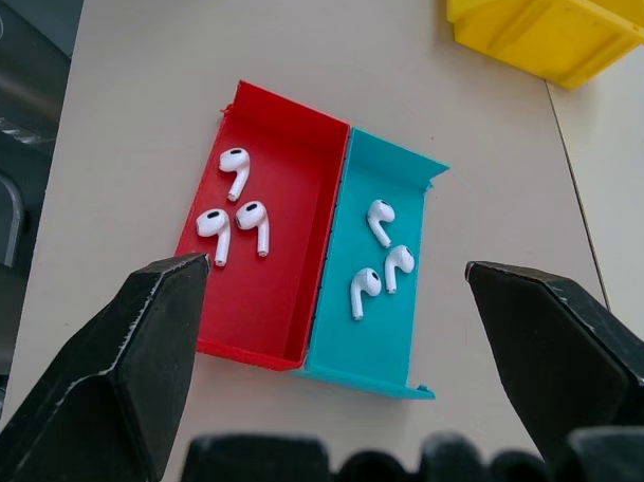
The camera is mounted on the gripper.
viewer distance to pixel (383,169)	0.287m
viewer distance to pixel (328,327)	0.238m
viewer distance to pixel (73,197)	0.216m
